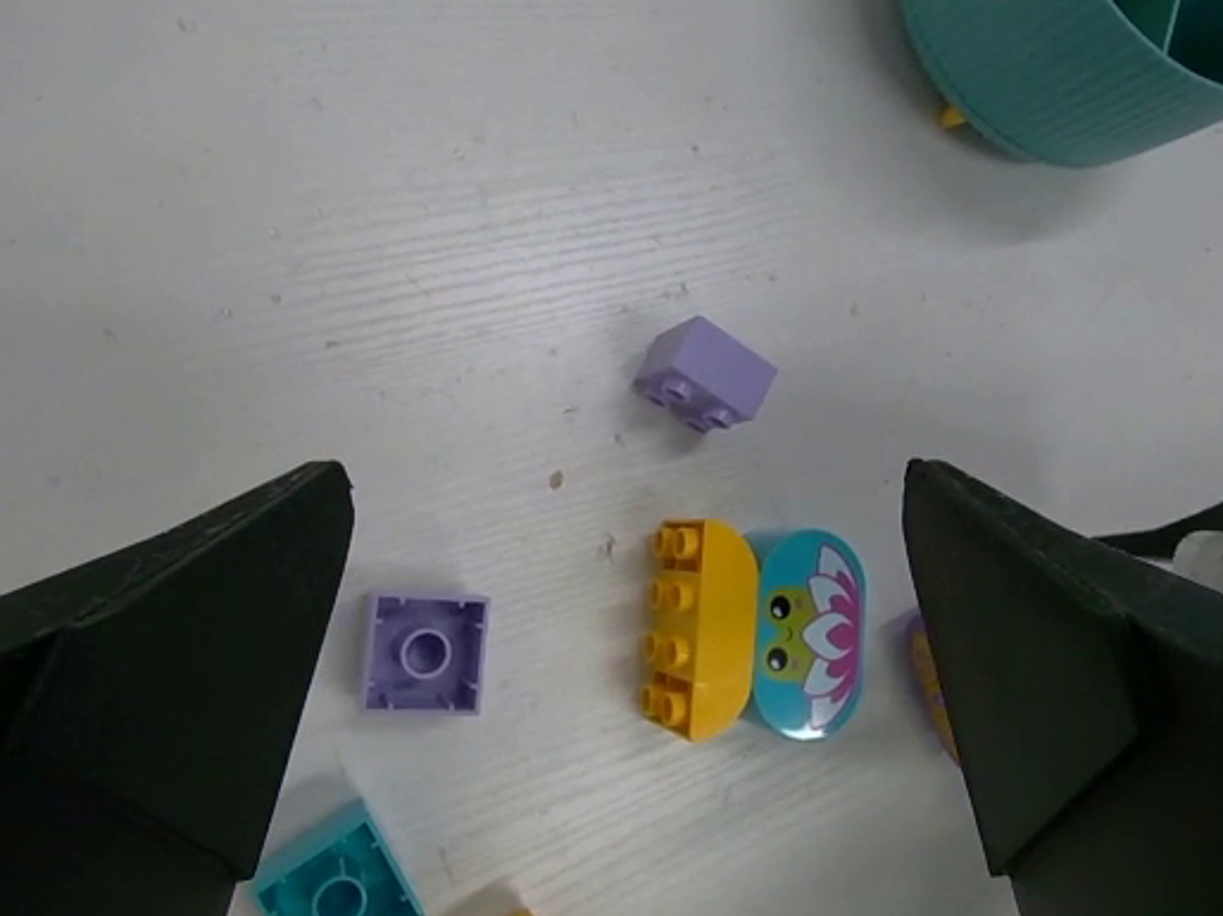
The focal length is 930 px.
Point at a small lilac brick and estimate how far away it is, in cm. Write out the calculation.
Pixel: (703, 374)
Opposite edges: (653, 344), (757, 411)
Span in pixels = √((757 - 653)² + (411 - 344)²) = 124 px
Real span ≈ 4.0 cm
Distance = focal length · real span / span in pixels = 930 · 4.0 / 124 = 30.0 cm
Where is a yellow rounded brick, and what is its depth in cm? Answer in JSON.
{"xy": [695, 624], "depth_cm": 27.1}
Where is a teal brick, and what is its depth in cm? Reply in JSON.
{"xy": [336, 893], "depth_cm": 23.5}
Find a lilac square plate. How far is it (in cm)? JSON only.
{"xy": [429, 648], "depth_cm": 25.4}
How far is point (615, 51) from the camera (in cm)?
32.4
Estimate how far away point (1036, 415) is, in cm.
37.0
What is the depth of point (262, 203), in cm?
27.1
